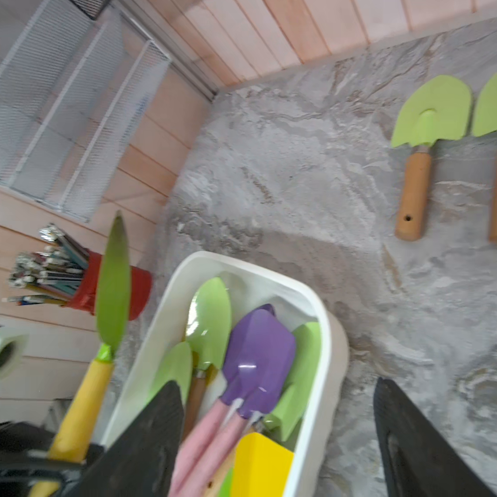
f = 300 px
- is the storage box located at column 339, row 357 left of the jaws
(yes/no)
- No
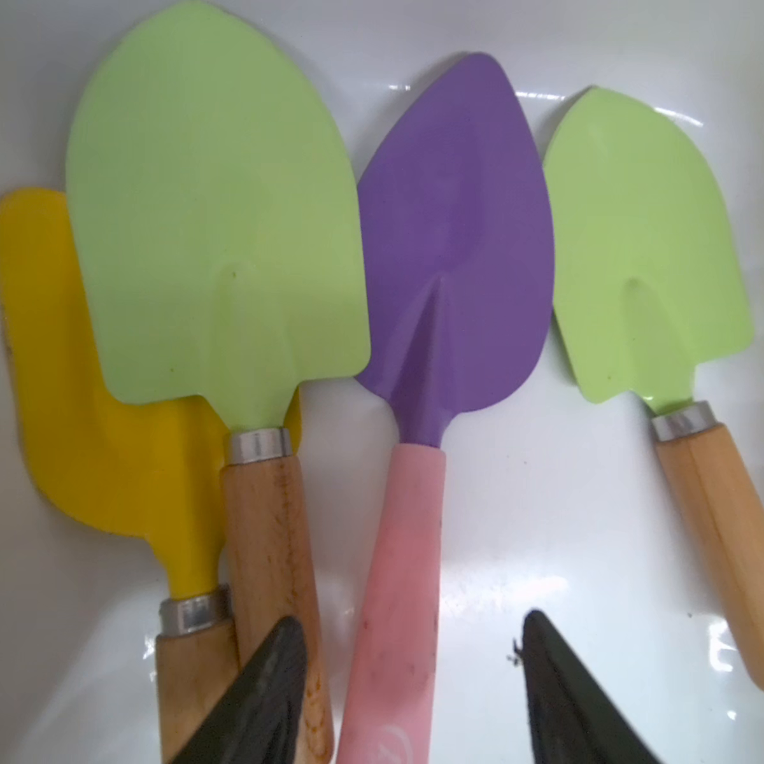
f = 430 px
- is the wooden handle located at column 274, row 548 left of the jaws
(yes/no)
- Yes
